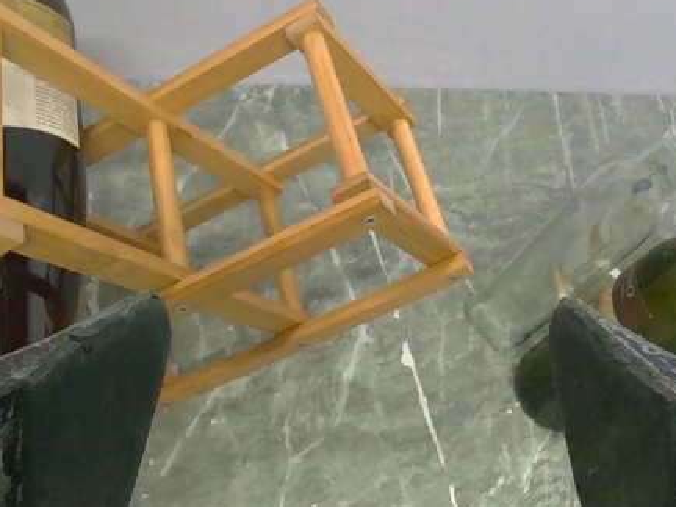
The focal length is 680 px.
the wine bottle located at (46, 186) or the wine rack located at (240, 179) nearer camera ... the wine bottle
the wine bottle located at (46, 186) / the wine rack located at (240, 179) distance ... 5.4 inches
larger camera distance pixel (276, 268) or pixel (459, 293) ... pixel (459, 293)
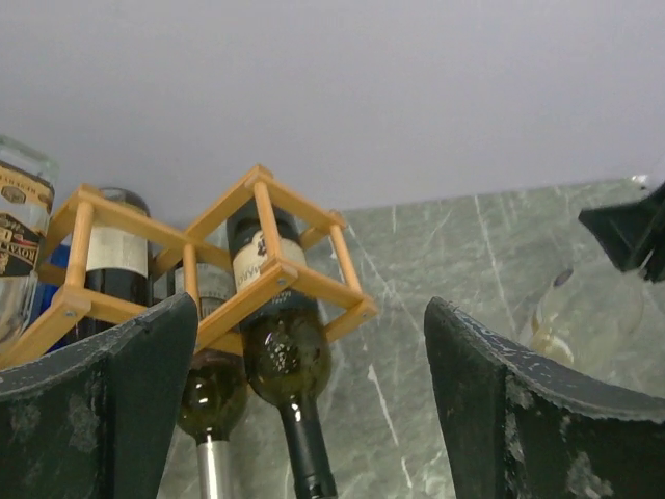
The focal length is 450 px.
pixel (62, 271) or pixel (306, 132) nearer camera ... pixel (62, 271)
pixel (62, 271) / pixel (402, 428) distance ... 15.5 inches
larger camera distance pixel (204, 344) or pixel (610, 50) ... pixel (610, 50)
